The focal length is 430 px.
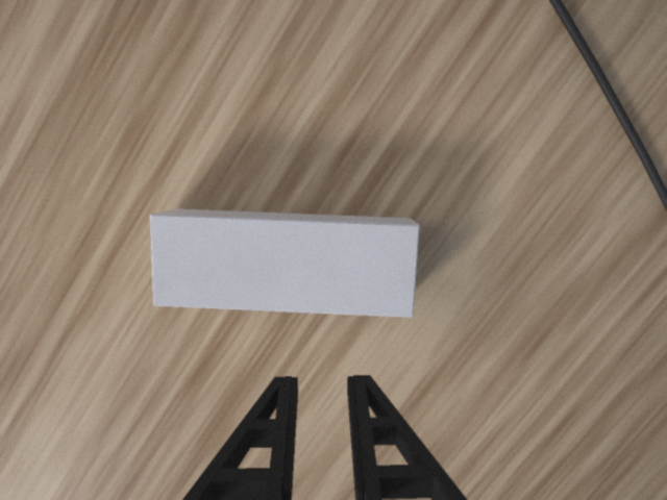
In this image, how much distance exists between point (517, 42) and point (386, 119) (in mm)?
63

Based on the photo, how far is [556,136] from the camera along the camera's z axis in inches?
7.51

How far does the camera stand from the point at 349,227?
0.173 metres

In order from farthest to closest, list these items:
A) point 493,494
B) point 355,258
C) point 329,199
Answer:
point 493,494 → point 329,199 → point 355,258

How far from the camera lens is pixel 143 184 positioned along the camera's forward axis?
0.200 metres

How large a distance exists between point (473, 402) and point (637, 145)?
5.43 inches

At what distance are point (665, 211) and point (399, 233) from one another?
125 millimetres

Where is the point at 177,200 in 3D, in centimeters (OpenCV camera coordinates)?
(-7.2, -2.3, 20.1)

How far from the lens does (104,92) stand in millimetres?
193

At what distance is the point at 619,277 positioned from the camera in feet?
0.658

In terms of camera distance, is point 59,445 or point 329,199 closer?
point 329,199

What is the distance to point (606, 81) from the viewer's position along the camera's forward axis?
0.183m

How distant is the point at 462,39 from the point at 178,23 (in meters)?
0.122

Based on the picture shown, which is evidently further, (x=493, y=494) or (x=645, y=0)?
(x=493, y=494)

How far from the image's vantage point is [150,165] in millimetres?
198

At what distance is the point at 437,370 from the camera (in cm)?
21.1

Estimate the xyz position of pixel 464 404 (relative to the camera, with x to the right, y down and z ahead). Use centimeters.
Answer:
(6.5, 7.6, 21.4)
